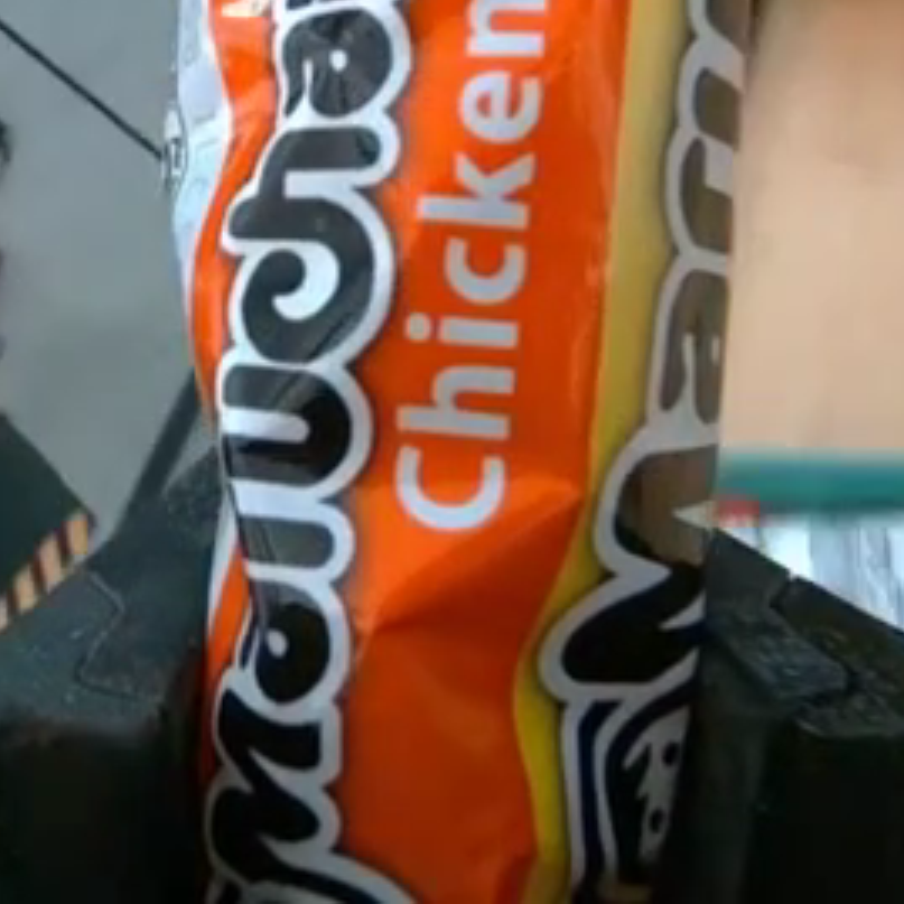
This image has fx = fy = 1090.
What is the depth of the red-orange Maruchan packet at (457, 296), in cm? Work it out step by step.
Actual span ≈ 3.4 cm
Edge pixels: (186, 290), (723, 303)
Span in pixels = sqrt((723 - 186)^2 + (303 - 290)^2) = 537 px
Distance = focal length * actual span / span in pixels = 1090 * 3.4 / 537 = 6.9 cm
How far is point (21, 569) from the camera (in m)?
1.797
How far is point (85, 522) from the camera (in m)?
1.777
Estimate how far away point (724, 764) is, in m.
0.066
